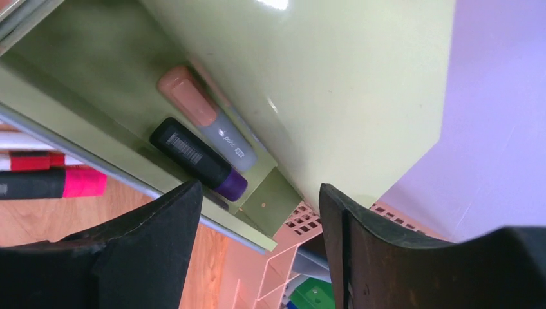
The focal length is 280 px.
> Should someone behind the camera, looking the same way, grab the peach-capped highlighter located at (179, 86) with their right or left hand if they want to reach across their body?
right
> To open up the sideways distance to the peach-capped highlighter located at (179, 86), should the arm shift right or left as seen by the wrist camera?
right
